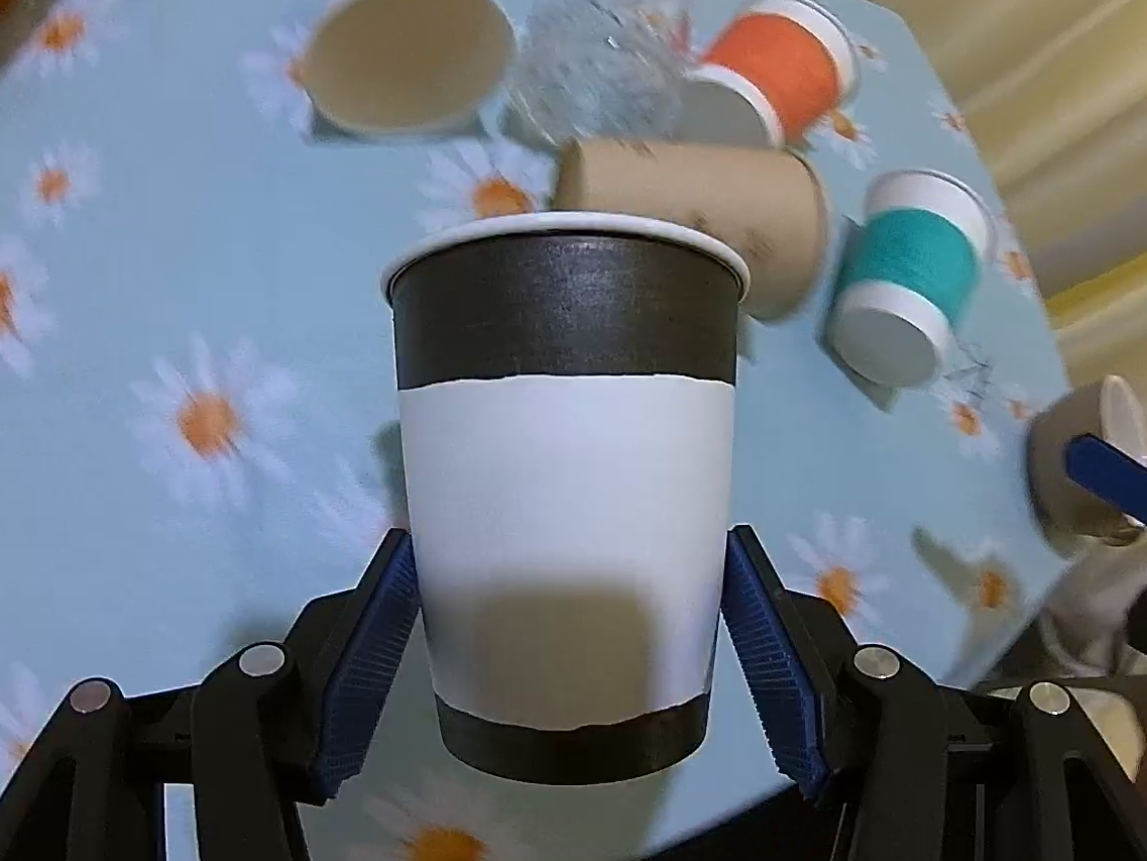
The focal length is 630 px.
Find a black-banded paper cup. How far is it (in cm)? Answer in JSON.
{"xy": [562, 344], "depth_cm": 9.2}
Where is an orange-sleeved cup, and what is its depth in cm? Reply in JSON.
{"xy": [781, 67], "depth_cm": 24.2}
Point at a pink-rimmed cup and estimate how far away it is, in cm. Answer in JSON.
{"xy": [411, 48], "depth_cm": 18.6}
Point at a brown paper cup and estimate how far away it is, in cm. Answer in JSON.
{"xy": [759, 199], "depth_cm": 20.0}
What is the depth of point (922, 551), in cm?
26.7
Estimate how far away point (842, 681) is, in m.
0.074
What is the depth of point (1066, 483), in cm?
29.3
